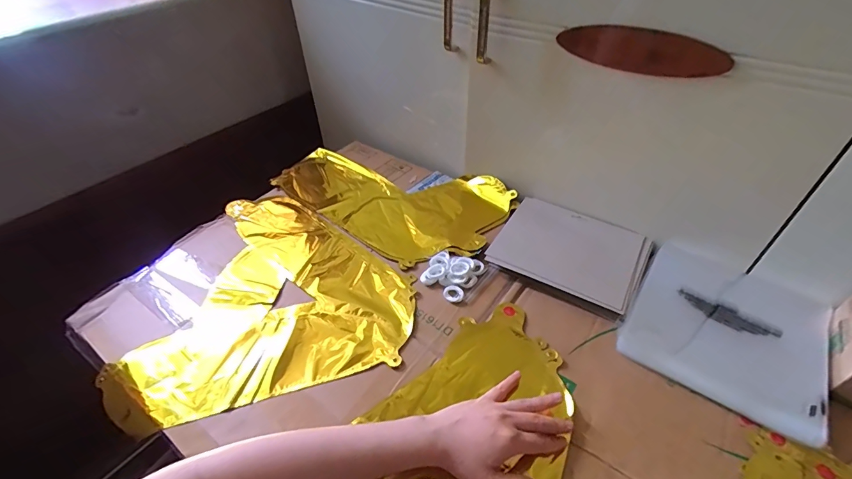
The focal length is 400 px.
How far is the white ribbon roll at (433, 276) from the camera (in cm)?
57.2
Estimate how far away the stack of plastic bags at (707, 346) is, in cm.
50.6
